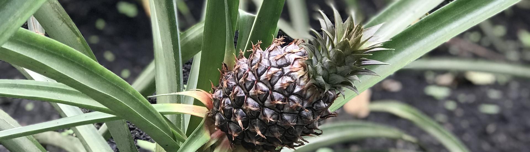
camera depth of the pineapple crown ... 512 millimeters
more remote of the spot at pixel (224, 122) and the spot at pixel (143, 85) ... the spot at pixel (143, 85)
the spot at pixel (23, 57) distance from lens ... 443 millimeters
